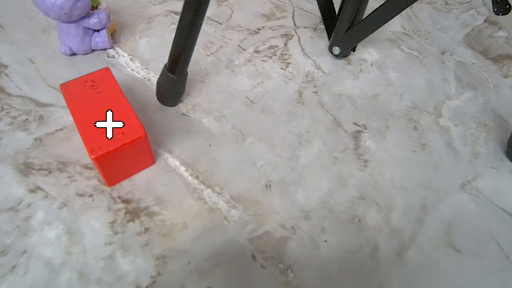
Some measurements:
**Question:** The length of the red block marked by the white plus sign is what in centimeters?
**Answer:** 6 cm

